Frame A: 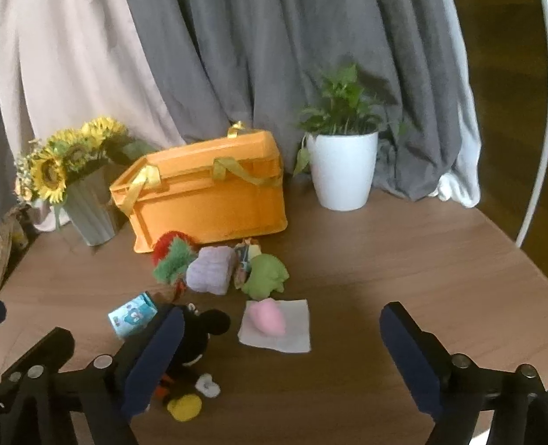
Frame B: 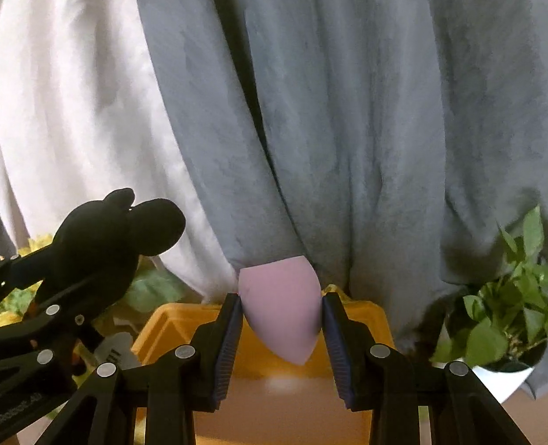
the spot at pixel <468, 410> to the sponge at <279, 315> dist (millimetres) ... 78
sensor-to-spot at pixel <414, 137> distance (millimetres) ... 207
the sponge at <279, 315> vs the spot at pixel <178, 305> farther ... spot at pixel <178, 305>
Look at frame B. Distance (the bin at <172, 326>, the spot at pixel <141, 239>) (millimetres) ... 245
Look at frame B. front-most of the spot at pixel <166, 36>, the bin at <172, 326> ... spot at pixel <166, 36>
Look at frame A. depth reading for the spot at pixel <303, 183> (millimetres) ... 641
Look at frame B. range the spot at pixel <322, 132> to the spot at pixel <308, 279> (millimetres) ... 198
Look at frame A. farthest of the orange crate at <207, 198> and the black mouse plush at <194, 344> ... orange crate
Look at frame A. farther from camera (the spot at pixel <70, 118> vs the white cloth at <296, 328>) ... spot at pixel <70, 118>
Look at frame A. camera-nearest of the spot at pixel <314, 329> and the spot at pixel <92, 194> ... spot at pixel <314, 329>
